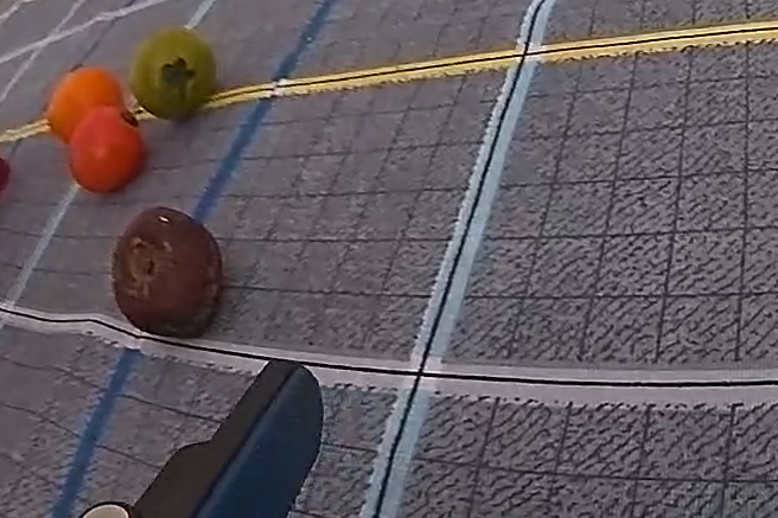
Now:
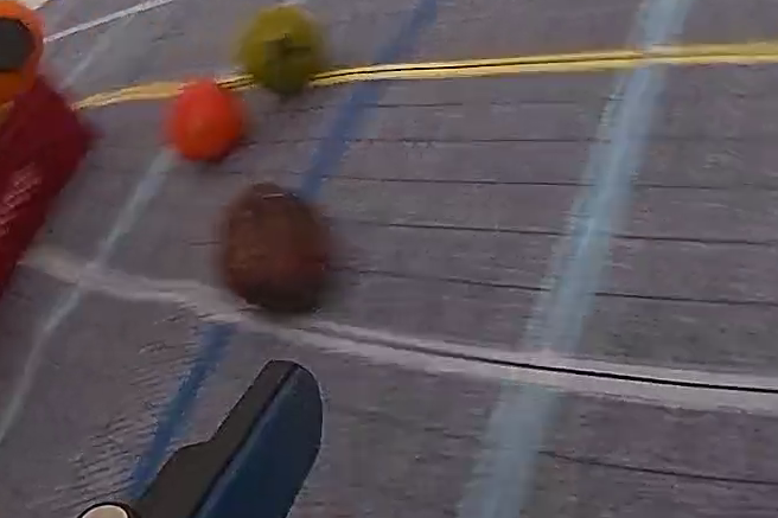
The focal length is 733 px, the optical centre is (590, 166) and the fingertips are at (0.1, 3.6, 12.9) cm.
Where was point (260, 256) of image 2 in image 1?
[160, 280]
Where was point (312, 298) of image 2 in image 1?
[210, 319]
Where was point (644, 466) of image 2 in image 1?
[531, 467]
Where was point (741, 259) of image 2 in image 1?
[621, 252]
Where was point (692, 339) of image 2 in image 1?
[572, 337]
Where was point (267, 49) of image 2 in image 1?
[160, 73]
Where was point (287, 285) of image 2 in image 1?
[186, 307]
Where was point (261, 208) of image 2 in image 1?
[160, 232]
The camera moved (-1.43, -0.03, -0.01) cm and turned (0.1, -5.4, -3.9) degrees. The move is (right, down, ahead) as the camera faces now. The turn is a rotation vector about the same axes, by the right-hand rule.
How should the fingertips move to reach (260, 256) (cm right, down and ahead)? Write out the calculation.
Match in image 1: (160, 280)
Lens distortion: too large to triangulate
Estimated depth ≈ 18.7 cm
Right of the camera ≈ -9.1 cm
Down from the camera ≈ 2.5 cm
From the fingertips = (right, down, depth) − fingertips = (-9.1, 2.5, 18.7) − (0.1, 3.6, 12.9) = (-9.2, -1.1, 5.8) cm
Would the fingertips close on that exact spot? no
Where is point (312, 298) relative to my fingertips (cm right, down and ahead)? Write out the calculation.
Match in image 1: (210, 319)
Lens distortion: too large to triangulate
Estimated depth ≈ 19.7 cm
Right of the camera ≈ -8.0 cm
Down from the camera ≈ 3.8 cm
From the fingertips = (right, down, depth) − fingertips = (-8.0, 3.8, 19.7) − (0.1, 3.6, 12.9) = (-8.1, 0.2, 6.8) cm
Would the fingertips close on that exact spot? no
